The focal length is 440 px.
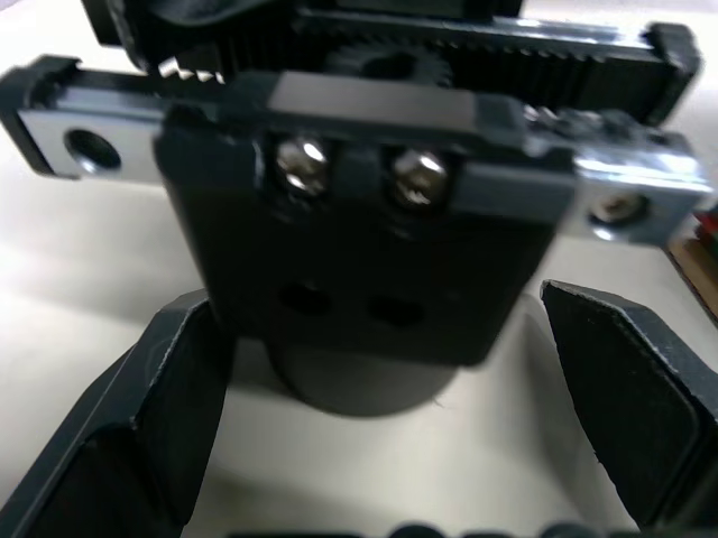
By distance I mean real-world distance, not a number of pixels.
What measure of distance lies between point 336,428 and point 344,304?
0.04 m

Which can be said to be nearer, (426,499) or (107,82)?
(107,82)

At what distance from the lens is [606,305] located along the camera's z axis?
2.93 inches

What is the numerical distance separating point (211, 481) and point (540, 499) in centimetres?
5.9

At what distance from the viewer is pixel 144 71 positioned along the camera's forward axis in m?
0.05

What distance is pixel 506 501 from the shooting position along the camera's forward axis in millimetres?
78

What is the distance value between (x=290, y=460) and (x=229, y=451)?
0.037 feet

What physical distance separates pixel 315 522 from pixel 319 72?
7.3cm

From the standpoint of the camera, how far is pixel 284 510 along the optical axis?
0.08m

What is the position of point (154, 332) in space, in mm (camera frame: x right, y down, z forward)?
(-31, 10, 67)

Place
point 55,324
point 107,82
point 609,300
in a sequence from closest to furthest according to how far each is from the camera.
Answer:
point 107,82 < point 609,300 < point 55,324

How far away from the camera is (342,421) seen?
0.09 metres

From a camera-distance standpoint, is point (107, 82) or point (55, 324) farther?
point (55, 324)

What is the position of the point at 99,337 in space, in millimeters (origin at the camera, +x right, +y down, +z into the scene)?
(-57, 16, 97)

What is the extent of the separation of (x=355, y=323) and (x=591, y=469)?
6.0 centimetres

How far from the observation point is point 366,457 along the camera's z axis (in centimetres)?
8.3

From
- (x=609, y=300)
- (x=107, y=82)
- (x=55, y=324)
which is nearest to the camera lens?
(x=107, y=82)

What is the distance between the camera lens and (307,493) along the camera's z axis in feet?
0.26

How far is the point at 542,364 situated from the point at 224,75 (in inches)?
3.25

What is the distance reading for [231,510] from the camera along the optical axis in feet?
0.25

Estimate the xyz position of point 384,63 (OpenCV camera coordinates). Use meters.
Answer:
(0.003, -0.025, 0.054)

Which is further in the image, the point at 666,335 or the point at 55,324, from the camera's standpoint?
the point at 55,324

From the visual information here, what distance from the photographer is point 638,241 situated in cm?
5.4
